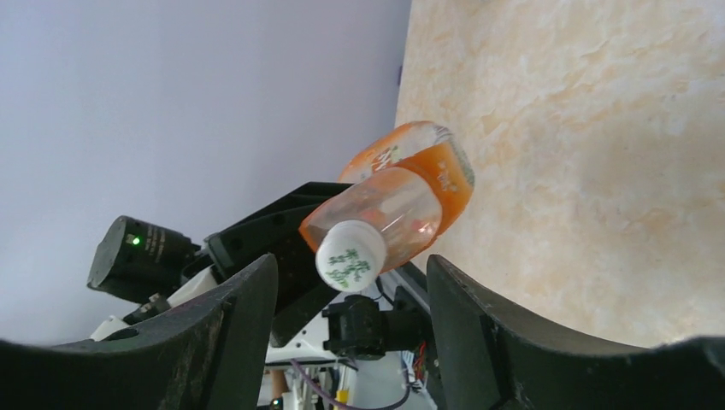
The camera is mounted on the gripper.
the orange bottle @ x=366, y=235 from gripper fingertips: 2.1 cm
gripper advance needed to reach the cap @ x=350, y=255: 1.0 cm
